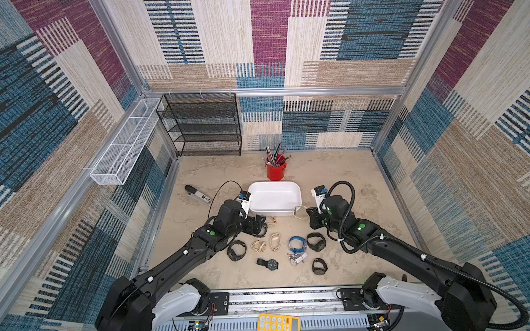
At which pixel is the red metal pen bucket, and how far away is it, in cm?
(276, 172), 110.8 cm
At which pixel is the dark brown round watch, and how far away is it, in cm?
(317, 271), 79.9 cm
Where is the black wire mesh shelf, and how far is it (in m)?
(196, 124), 1.123 m
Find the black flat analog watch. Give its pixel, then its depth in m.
(272, 264), 0.832 m
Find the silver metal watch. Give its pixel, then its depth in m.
(295, 259), 0.821 m
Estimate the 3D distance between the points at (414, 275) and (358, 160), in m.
0.78
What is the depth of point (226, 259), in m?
0.85
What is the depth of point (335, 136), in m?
1.20
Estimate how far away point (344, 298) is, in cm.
76.1
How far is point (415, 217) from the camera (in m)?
0.95
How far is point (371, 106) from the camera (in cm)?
105.4
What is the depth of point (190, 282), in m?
0.67
